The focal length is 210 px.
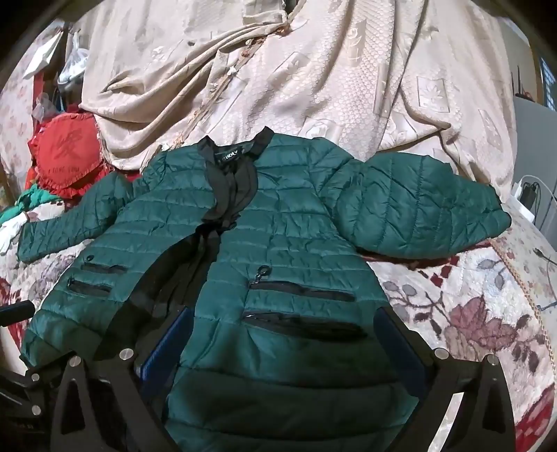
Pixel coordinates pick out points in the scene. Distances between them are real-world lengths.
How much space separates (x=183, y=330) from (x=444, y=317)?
315 mm

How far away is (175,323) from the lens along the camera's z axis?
0.278 ft

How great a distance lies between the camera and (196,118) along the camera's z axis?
43.8cm

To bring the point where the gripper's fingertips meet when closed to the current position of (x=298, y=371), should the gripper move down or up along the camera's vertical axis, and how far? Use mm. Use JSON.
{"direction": "down", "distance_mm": 57}

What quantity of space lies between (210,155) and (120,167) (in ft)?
1.050

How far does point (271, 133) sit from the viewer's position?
16.20 inches

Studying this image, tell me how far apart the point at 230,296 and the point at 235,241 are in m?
0.109

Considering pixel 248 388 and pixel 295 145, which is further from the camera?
pixel 295 145

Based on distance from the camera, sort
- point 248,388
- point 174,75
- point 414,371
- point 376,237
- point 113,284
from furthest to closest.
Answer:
point 174,75, point 376,237, point 113,284, point 248,388, point 414,371

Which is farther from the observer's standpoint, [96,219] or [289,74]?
[289,74]

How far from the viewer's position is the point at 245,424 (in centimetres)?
10.3

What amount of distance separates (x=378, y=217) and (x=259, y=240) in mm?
181

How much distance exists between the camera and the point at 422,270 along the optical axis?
32.7cm

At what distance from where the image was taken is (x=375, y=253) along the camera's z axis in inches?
12.63

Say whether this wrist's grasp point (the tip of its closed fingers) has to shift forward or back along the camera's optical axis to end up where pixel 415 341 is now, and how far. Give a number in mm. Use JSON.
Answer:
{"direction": "back", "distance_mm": 60}

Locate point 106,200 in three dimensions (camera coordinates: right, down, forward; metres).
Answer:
(-0.354, -0.093, 0.327)

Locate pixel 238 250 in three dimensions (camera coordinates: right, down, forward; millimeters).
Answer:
(-53, 6, 269)

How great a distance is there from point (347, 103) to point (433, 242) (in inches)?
13.44

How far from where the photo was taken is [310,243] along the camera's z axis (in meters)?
0.322

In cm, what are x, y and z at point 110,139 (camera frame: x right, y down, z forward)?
(-51.5, -32.6, 44.0)

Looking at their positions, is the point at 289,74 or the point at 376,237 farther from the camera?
the point at 289,74

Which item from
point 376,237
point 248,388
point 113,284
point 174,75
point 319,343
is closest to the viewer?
point 248,388

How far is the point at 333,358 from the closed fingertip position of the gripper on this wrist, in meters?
0.071

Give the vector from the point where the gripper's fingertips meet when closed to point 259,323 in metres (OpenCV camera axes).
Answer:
(-0.019, 0.031, 0.048)

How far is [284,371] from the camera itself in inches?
5.54

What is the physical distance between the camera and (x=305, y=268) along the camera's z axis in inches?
9.70

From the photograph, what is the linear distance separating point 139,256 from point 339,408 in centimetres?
28.7
